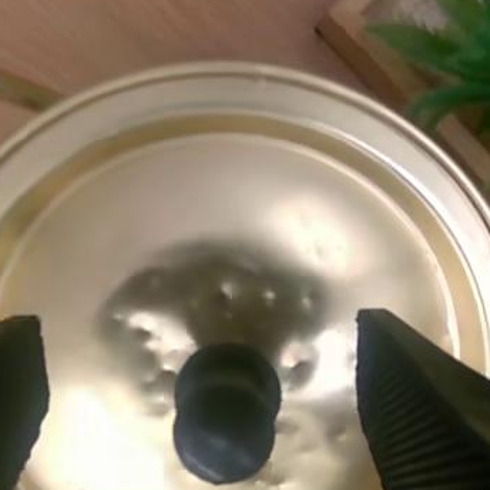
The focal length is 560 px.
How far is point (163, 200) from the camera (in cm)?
14.7
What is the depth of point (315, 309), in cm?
14.9
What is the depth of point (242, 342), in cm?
14.8
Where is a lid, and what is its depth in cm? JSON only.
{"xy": [228, 210], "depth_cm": 14.8}
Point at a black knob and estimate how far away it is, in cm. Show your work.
Pixel: (224, 410)
Edges: (227, 343), (227, 483)
Apparent size = 483 - 343 = 140 px
Actual size ~ 3.3 cm
Distance from the camera = focal length * actual size / apparent size = 560 * 3.3 / 140 = 13.2 cm
